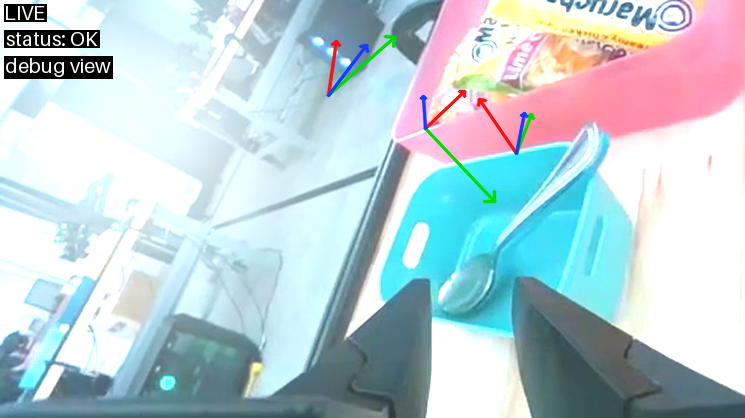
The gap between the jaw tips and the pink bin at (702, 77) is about 0.205 m.
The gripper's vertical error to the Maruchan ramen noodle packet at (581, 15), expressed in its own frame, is 0.069 m up.
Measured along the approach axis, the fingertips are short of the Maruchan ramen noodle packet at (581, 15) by 0.220 m.
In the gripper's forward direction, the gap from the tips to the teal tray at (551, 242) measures 0.190 m.
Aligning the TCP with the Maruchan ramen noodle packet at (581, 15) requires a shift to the right.
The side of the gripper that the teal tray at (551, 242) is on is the right.
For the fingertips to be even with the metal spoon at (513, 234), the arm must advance 0.162 m.
